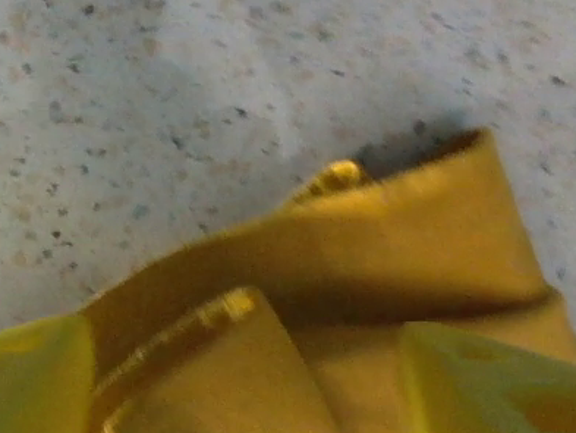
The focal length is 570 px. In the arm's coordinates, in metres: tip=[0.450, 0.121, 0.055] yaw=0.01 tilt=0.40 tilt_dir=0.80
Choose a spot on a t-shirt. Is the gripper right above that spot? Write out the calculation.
T-shirt: pixel (353, 245)
Going straight down, the gripper lands at: (199, 264)
Gap right in the image ≈ 0.032 m
Gap up in the image ≈ 0.005 m
Image right, in the arm's axes = (cos(yaw), sin(yaw)) = (cos(0.01), sin(0.01)) = (1.000, 0.010)
Image up, in the arm's axes = (-sin(yaw), cos(yaw)) = (-0.010, 1.000)
Move = gap right × image right + gap up × image up = 0.032 × (1.000, 0.010) + 0.005 × (-0.010, 1.000) = (0.032, 0.005) m
Goal = tip + move = (0.450, 0.121) + (0.032, 0.005) = (0.482, 0.126) m
Length of the move = √(0.032² + 0.005²) = 0.032 m
Lined up (within 0.02 m)? 0.032 ≥ 0.02, so no
